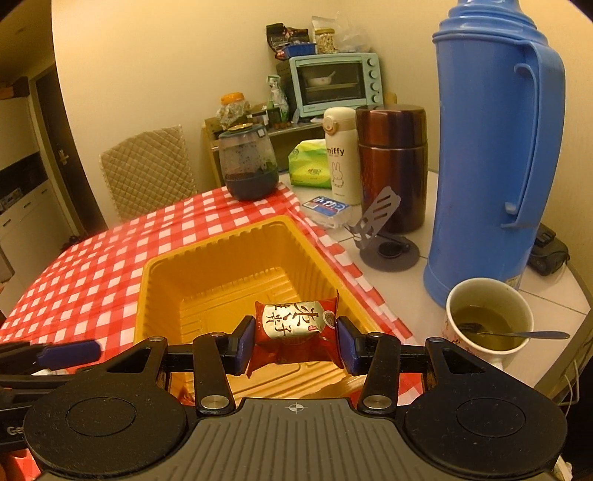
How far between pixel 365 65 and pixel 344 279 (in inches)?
47.42

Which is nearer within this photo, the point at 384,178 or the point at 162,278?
the point at 162,278

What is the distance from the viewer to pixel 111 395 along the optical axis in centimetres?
5.1

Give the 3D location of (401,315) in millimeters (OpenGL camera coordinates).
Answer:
(123, -69, -299)

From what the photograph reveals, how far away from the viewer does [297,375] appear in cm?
25.5

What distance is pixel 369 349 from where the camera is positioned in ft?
0.311

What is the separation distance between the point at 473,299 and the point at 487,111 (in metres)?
0.174

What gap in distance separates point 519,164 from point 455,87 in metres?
0.085

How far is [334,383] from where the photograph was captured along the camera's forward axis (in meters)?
0.237

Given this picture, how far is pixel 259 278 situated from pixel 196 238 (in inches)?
7.89

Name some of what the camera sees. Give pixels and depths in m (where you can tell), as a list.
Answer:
- white bottle (341,155): 0.472 m
- red snack packet (295,326): 0.130 m
- tall blue thermos (493,148): 0.169 m
- spoon (532,335)
- brown flask (393,159): 0.368 m
- orange plastic tray (156,266): 0.347 m

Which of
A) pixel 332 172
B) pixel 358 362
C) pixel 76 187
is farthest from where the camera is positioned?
pixel 76 187

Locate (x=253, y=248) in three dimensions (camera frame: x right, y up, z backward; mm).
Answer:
(-58, 9, -385)

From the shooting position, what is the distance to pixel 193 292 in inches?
14.75

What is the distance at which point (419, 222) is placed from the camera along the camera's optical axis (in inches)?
16.61

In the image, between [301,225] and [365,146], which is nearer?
[365,146]

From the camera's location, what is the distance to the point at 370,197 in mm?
435

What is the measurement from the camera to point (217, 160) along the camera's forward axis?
1.062 m
